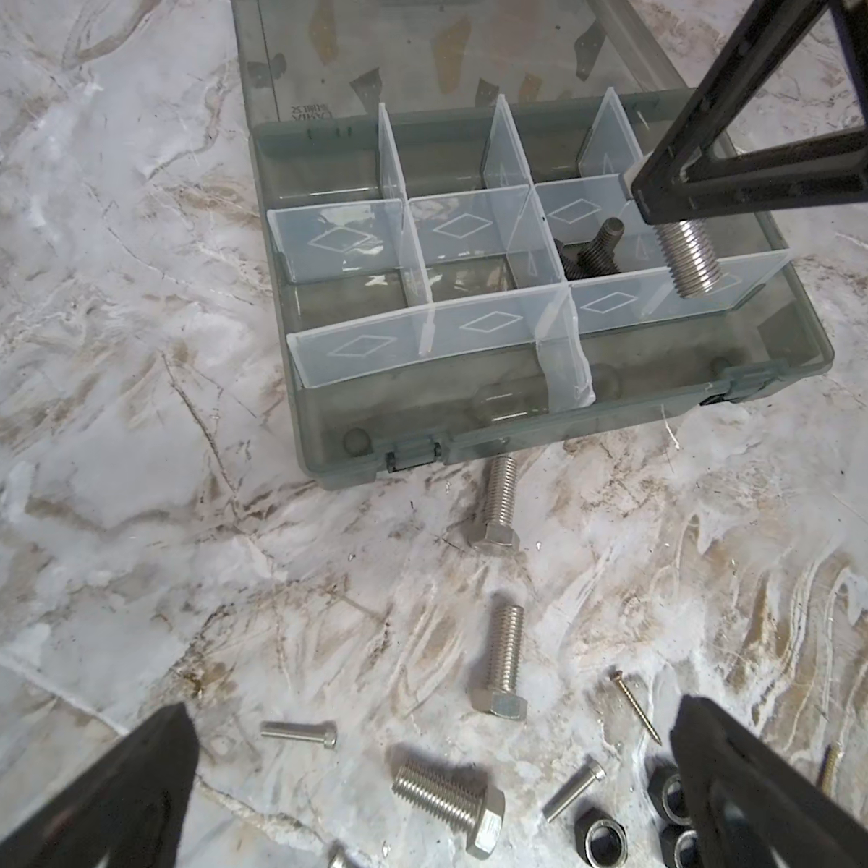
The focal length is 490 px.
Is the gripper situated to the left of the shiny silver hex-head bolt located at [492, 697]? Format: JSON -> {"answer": true}
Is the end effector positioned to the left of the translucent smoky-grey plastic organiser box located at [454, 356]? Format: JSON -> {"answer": true}
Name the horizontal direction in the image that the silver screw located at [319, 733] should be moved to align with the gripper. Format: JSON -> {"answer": "right"}
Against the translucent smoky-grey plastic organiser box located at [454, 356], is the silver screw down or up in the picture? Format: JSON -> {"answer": "down"}
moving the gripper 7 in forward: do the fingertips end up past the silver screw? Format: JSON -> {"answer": true}
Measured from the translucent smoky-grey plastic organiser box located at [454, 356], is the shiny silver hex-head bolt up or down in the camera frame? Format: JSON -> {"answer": "down"}
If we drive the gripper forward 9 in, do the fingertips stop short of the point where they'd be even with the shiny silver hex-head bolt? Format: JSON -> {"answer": false}
